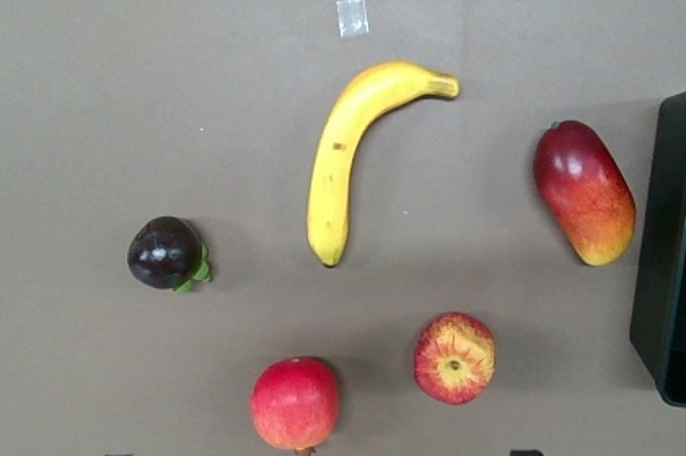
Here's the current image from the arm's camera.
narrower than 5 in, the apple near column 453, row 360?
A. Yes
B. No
A
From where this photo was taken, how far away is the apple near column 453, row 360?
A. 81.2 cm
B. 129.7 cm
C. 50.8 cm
C
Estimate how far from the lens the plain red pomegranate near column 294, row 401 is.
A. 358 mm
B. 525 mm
B
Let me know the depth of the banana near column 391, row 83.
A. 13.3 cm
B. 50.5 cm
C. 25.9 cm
B
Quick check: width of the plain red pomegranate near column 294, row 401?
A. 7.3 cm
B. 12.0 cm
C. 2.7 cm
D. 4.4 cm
A
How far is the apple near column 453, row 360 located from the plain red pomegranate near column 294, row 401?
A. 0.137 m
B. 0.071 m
A
